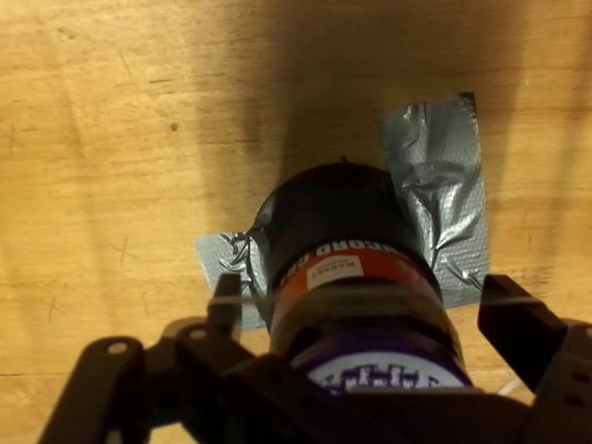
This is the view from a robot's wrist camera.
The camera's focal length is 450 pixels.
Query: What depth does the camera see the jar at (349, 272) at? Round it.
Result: 17 cm.
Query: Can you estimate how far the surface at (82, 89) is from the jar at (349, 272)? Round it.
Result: 17 cm.
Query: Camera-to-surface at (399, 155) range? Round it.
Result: 24 cm.
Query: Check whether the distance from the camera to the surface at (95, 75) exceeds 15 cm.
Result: Yes.
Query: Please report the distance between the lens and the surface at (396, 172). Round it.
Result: 24 cm.
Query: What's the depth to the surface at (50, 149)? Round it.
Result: 24 cm.
